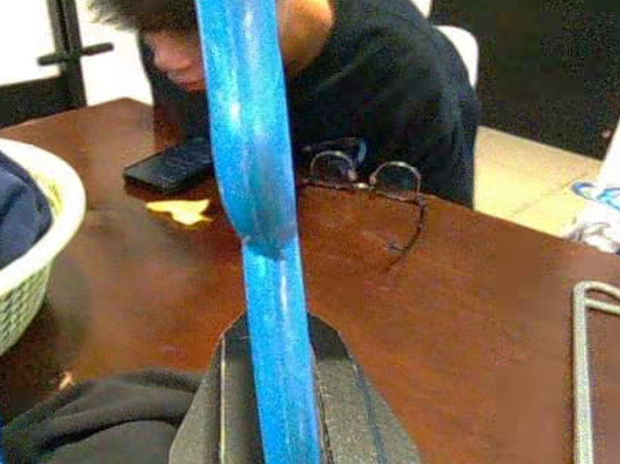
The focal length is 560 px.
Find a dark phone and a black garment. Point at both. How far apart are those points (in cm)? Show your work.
Dark phone: pixel (171, 171), depth: about 62.0 cm
Black garment: pixel (386, 83), depth: about 58.2 cm
Gap across the image: about 24.6 cm
Depth gap = 62.0 - 58.2 = 3.8 cm
Distance = sqrt(gap across the image^2 + depth gap^2) = sqrt(24.6^2 + 3.8^2) = 24.9 cm
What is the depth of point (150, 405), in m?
0.29
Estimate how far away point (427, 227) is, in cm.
53.3
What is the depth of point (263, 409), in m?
0.06
